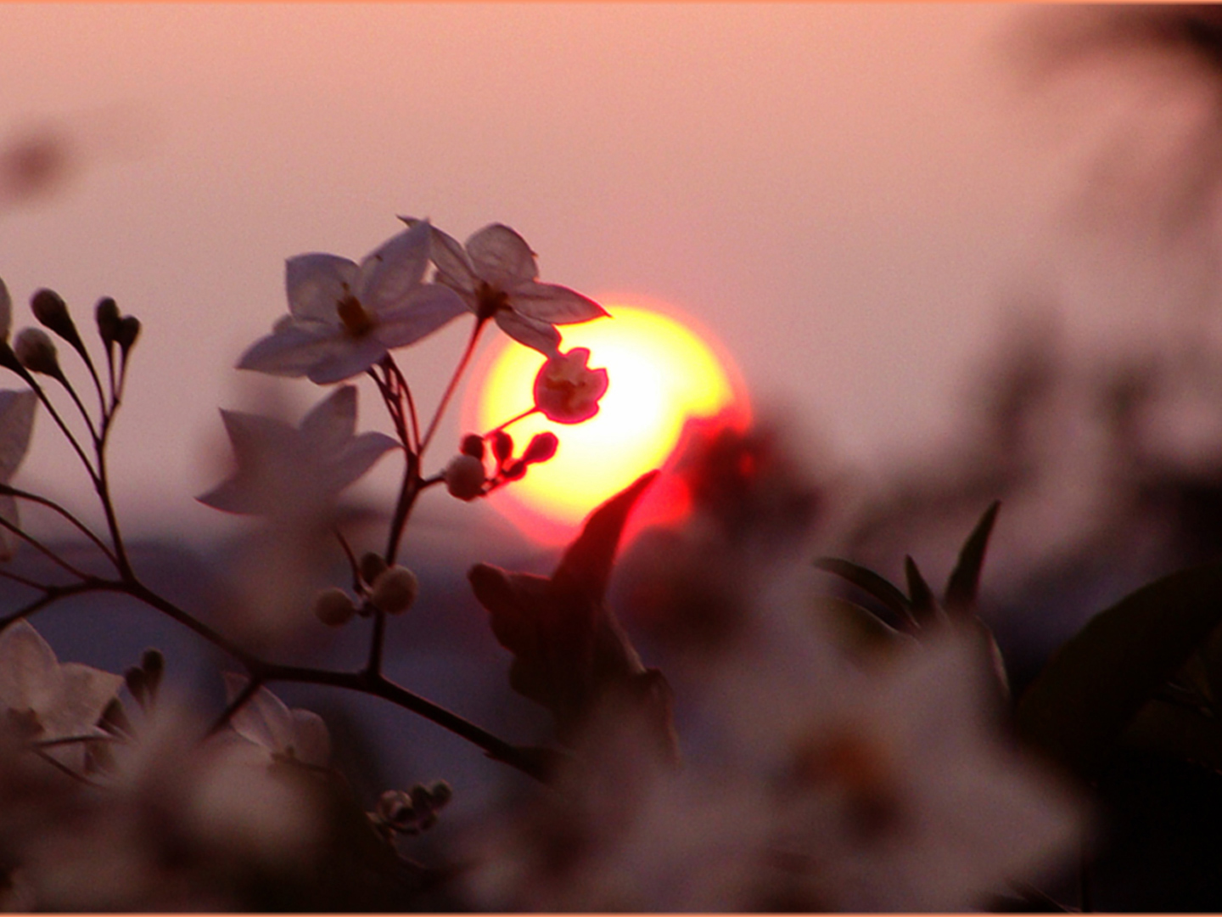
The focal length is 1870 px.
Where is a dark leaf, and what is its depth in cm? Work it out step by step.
Pixel: (568, 624)
Opposite edges: (568, 738), (604, 503)
Apparent size = sqrt((604 - 568)^2 + (738 - 503)^2) = 238 px
Actual size: about 2.4 cm
Distance from the camera = focal length * actual size / apparent size = 1870 * 2.4 / 238 = 18.9 cm
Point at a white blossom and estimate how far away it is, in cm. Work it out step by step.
Pixel: (353, 311)
Opposite edges: (238, 368), (427, 271)
Apparent size = sqrt((427 - 238)^2 + (368 - 271)^2) = 212 px
Actual size: about 2.4 cm
Distance from the camera = focal length * actual size / apparent size = 1870 * 2.4 / 212 = 21.2 cm
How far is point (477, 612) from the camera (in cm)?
19.5
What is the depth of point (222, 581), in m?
0.160
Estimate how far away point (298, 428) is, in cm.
19.3
